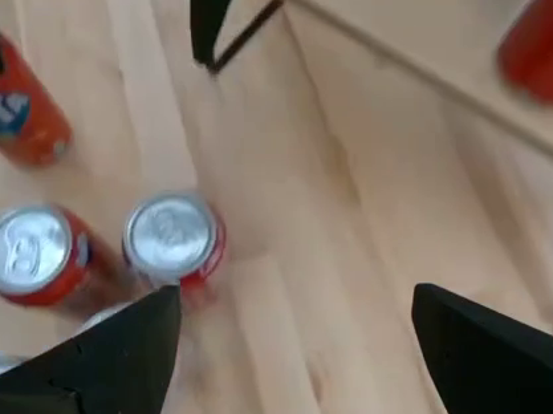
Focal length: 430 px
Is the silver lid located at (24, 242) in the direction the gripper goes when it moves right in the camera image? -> no
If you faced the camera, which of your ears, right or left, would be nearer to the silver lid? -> right
